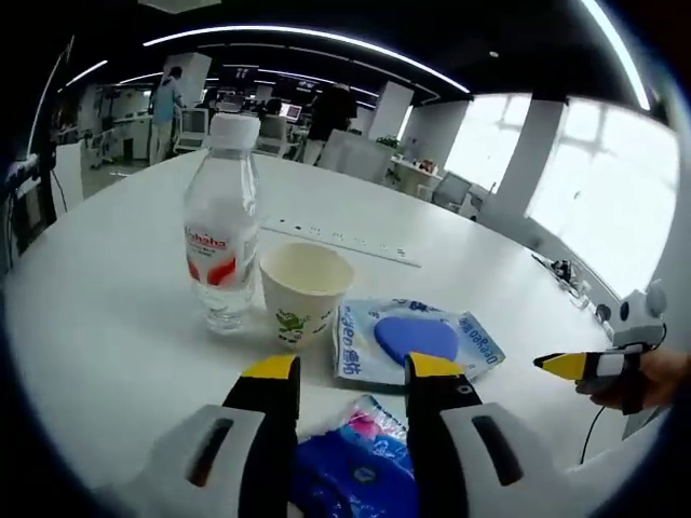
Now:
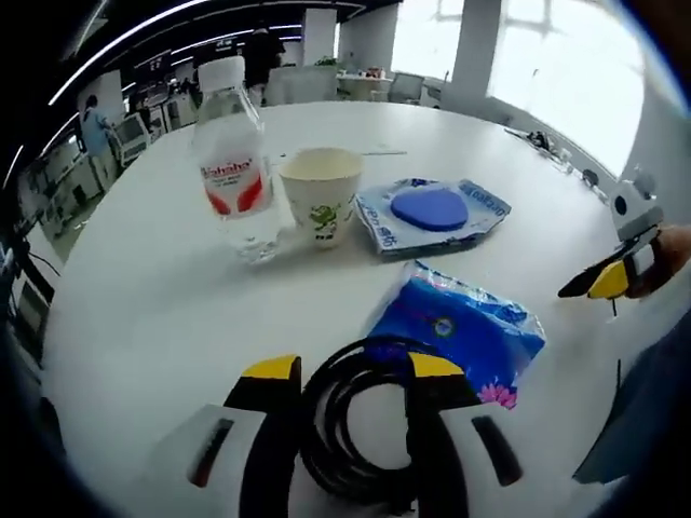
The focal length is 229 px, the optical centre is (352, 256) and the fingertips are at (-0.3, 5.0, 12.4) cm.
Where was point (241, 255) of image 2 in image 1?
[209, 315]
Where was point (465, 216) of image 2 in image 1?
[453, 357]
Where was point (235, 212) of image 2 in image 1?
[205, 282]
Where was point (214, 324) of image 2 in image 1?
[157, 365]
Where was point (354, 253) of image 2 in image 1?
[313, 365]
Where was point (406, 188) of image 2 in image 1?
[401, 310]
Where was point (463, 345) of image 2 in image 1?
[380, 496]
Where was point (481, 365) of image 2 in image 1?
[392, 514]
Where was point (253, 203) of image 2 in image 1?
[222, 281]
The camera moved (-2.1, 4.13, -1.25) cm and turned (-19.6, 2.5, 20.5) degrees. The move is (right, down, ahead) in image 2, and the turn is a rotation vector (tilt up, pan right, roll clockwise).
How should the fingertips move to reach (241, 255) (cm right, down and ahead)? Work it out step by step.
In image 1: (209, 315)
Lens distortion: too large to triangulate
Depth ≈ 19.8 cm
Right of the camera ≈ -10.6 cm
Down from the camera ≈ -0.1 cm
From the fingertips = (right, down, depth) − fingertips = (-10.6, -0.1, 19.8) − (-0.3, 5.0, 12.4) = (-10.3, -5.1, 7.4) cm
Is that point where the fingertips would close? no
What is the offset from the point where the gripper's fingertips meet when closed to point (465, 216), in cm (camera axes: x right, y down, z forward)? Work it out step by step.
In image 1: (453, 357)
Lens distortion: too large to triangulate
Depth ≈ 25.8 cm
Right of the camera ≈ 14.1 cm
Down from the camera ≈ -5.0 cm
From the fingertips = (right, down, depth) − fingertips = (14.1, -5.0, 25.8) − (-0.3, 5.0, 12.4) = (14.4, -10.0, 13.4) cm
Is that point where the fingertips would close? no
